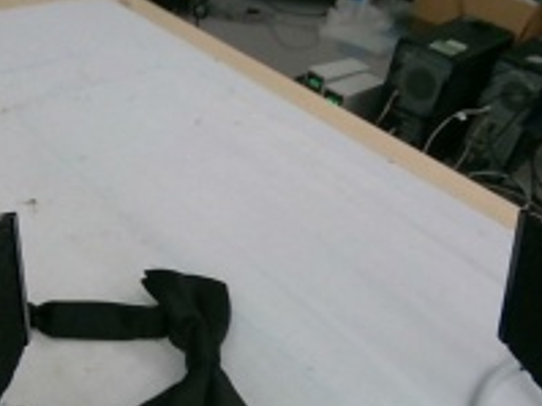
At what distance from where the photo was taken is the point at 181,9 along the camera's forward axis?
8.159 ft

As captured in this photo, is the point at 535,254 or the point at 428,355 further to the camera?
the point at 428,355

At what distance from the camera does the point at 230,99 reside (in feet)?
1.633

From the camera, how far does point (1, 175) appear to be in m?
0.357

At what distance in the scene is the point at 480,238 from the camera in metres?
0.400

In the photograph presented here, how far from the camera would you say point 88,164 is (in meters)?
0.386

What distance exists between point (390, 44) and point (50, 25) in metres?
2.221

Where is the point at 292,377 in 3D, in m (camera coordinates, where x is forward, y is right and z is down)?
(0.279, 0.010, 0.082)

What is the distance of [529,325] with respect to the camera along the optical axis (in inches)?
3.84

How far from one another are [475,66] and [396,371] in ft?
4.832

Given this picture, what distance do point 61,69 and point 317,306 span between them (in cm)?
31.5

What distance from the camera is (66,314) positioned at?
26.6 cm

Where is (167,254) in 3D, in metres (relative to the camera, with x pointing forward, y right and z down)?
(0.330, -0.059, 0.029)

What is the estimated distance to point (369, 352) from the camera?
302 millimetres

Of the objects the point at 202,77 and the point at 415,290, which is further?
the point at 202,77

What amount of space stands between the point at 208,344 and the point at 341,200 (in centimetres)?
17.7

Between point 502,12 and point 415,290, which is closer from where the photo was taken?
point 415,290
